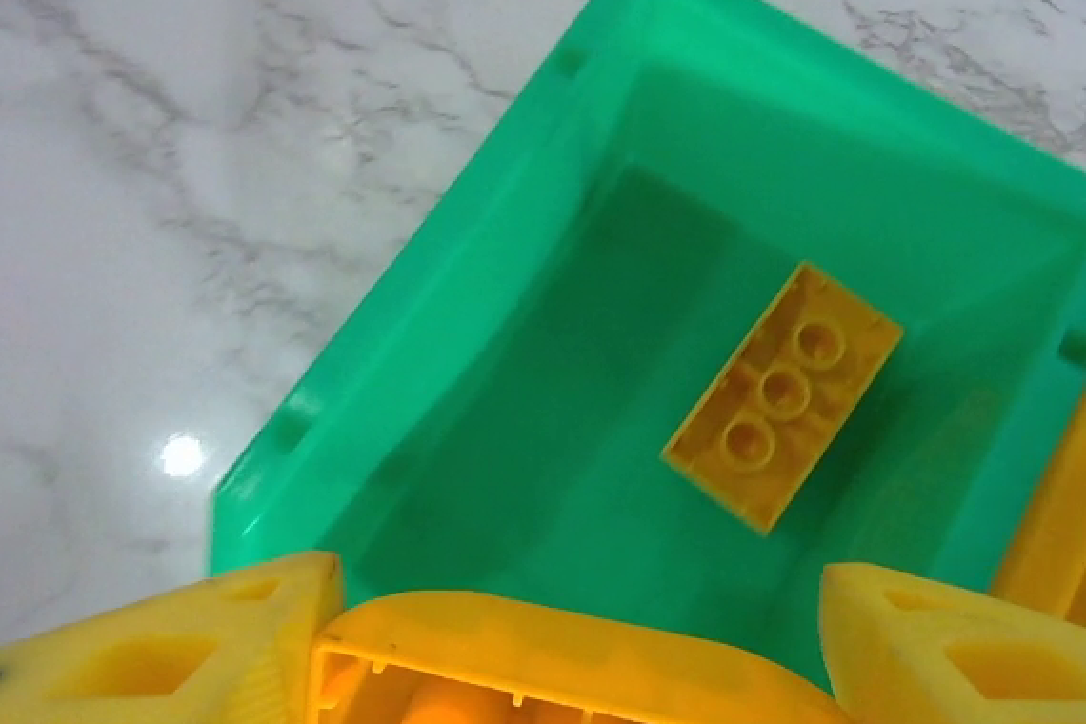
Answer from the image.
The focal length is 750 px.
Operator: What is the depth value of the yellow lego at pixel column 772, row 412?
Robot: I'd estimate 18.4 cm.
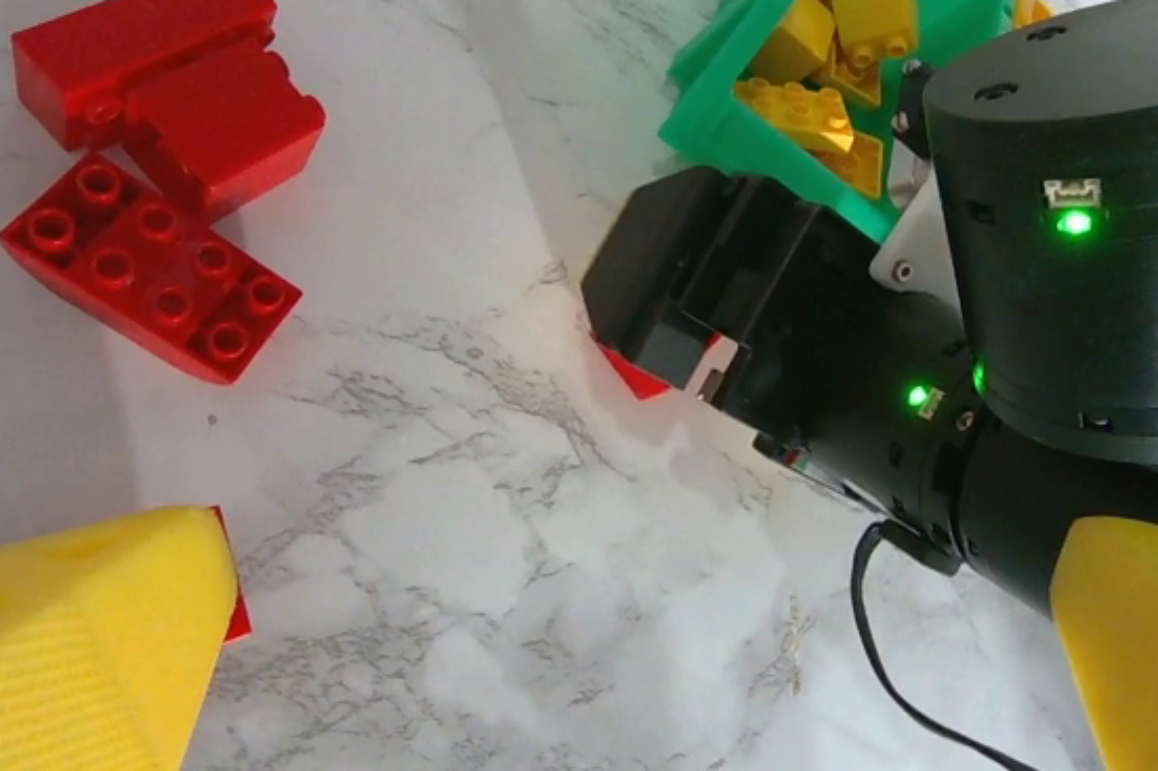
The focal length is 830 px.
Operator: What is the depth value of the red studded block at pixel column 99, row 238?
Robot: I'd estimate 20.4 cm.
